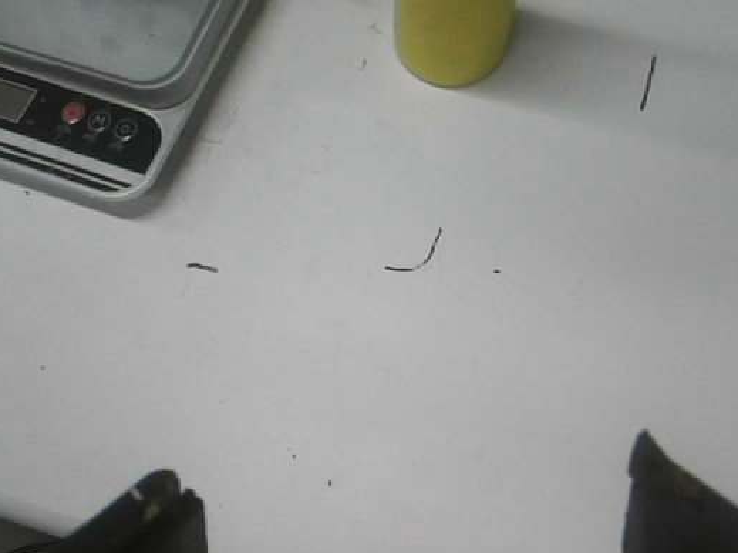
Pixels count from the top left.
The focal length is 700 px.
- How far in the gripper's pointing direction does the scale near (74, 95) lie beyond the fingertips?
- 11.0 in
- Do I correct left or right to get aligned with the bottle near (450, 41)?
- right
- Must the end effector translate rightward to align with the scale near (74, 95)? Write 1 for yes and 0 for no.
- 0
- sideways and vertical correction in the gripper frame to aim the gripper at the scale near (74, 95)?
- left by 6.7 in, up by 2.1 in
